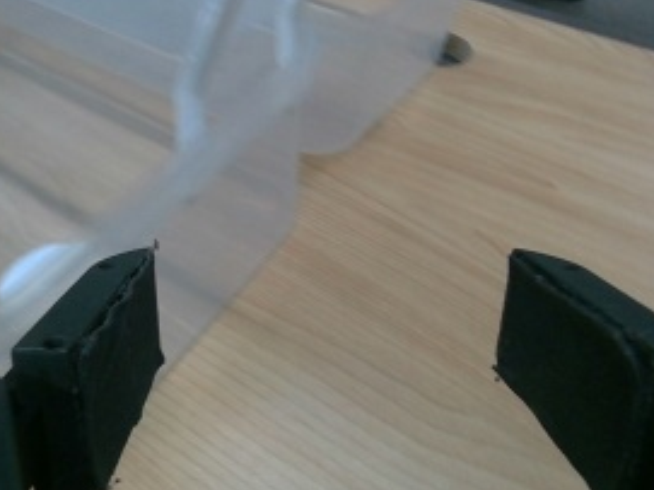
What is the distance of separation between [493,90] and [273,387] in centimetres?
25.4

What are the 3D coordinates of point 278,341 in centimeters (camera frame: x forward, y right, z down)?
(23.1, -2.2, 4.3)

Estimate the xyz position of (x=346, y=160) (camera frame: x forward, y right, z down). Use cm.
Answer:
(30.8, 1.1, -4.9)

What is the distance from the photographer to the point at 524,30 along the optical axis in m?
0.412

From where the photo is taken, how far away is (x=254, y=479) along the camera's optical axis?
0.194 m

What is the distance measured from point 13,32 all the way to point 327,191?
11.00 inches

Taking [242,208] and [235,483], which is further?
[242,208]

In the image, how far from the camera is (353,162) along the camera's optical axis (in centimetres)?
30.7

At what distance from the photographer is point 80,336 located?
0.223 ft

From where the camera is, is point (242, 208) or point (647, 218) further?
point (647, 218)

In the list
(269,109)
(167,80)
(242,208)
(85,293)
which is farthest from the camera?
(167,80)

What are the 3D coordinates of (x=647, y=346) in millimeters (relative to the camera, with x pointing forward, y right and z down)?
(70, 41, 13)

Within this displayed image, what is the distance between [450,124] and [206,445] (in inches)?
9.36

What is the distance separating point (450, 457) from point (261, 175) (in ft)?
0.457

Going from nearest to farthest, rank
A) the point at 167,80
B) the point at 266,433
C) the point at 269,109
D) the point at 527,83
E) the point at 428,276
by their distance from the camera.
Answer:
the point at 269,109 → the point at 266,433 → the point at 428,276 → the point at 167,80 → the point at 527,83

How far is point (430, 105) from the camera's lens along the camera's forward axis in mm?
345

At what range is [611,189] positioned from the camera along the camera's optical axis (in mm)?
305

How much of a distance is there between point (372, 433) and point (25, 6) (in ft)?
1.329

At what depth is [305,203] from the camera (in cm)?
28.3

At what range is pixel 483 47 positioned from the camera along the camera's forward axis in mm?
393

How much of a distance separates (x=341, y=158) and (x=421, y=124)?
6.1 cm

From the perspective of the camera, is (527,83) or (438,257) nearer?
(438,257)

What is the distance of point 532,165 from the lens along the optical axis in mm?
314
